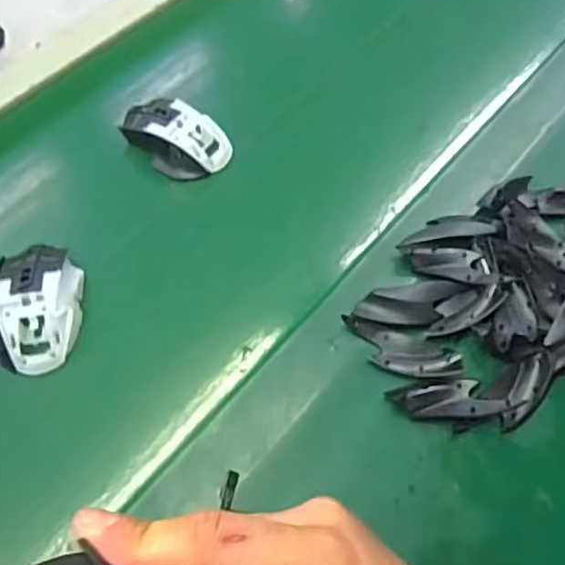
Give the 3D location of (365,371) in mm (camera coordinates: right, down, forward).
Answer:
(67, 71, 513)

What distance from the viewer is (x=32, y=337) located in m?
0.525

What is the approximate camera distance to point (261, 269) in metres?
0.612

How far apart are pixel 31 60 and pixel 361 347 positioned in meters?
0.480

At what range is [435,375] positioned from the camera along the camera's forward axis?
51.0 cm

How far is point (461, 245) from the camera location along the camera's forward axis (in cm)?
56.4

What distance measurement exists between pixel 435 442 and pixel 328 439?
0.082 meters

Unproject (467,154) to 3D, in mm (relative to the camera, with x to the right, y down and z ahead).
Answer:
(188, -129, 639)

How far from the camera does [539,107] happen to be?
67.1cm

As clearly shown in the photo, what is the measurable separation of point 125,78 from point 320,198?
29.3 centimetres

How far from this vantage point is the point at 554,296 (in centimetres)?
53.5

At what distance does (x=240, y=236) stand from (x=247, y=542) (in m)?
0.401

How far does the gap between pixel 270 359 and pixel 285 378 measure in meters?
0.021

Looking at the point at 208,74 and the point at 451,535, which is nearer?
the point at 451,535

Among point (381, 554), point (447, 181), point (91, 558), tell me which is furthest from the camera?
point (447, 181)

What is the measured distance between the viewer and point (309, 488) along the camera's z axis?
18.58 inches

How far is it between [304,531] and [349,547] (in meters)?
0.018

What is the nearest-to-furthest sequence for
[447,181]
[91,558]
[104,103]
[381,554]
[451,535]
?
[91,558]
[381,554]
[451,535]
[447,181]
[104,103]

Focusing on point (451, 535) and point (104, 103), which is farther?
point (104, 103)

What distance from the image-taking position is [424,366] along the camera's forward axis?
0.513 m

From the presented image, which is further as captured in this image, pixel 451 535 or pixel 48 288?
pixel 48 288

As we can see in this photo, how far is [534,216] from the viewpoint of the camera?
22.87 inches

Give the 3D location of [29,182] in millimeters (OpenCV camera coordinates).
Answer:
(-255, -102, 652)
